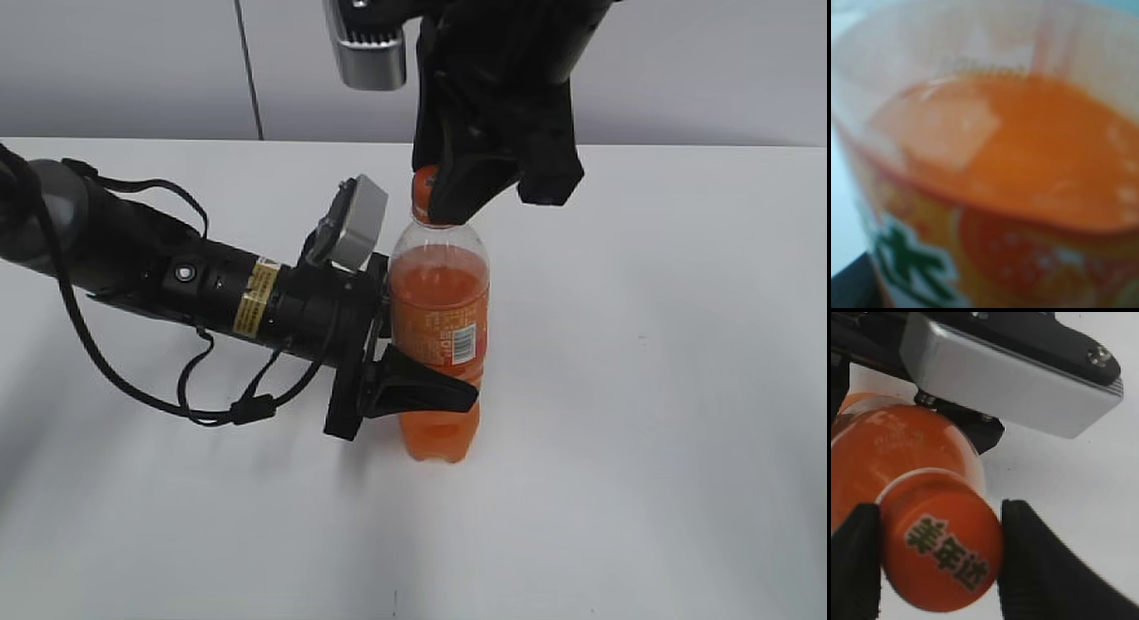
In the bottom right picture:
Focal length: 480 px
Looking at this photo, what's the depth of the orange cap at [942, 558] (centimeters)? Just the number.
11
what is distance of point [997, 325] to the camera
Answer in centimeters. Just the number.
14
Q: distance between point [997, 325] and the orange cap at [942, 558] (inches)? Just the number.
3
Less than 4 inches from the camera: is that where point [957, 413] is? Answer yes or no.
No.
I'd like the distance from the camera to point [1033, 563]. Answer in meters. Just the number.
0.09
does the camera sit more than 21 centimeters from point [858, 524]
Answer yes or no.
No.
